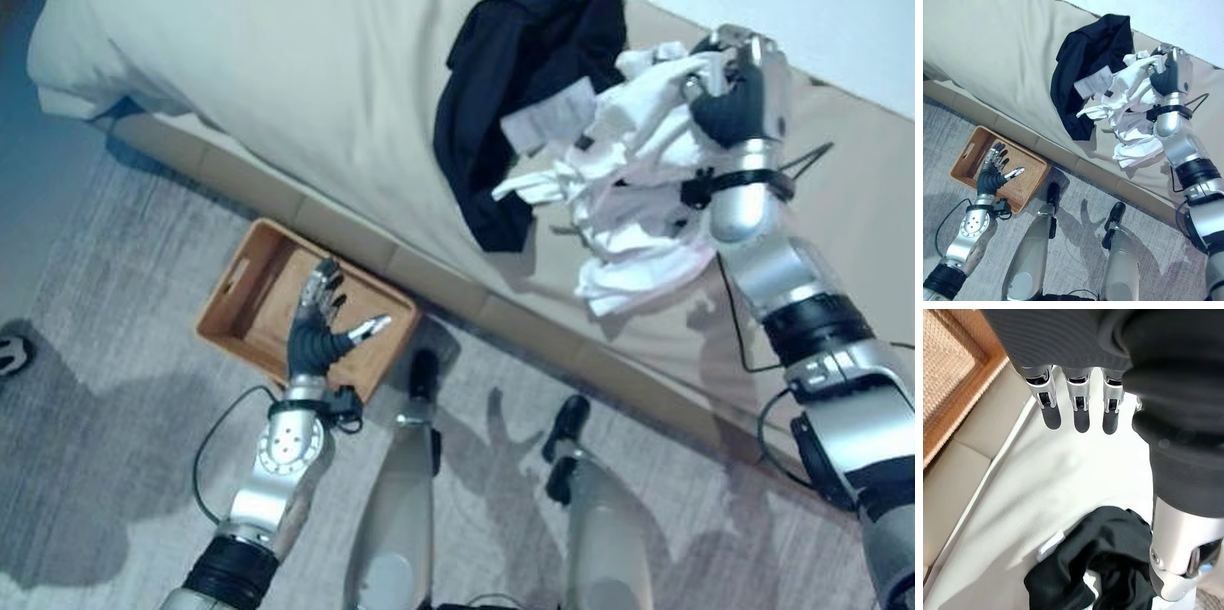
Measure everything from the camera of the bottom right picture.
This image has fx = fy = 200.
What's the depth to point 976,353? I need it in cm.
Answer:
54.9 cm
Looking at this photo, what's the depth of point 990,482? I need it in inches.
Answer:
16.8 in
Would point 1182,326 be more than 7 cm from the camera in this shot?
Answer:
no
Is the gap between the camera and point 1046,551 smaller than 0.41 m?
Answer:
yes
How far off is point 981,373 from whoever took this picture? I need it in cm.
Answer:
50.8 cm
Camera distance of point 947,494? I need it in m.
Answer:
0.395 m
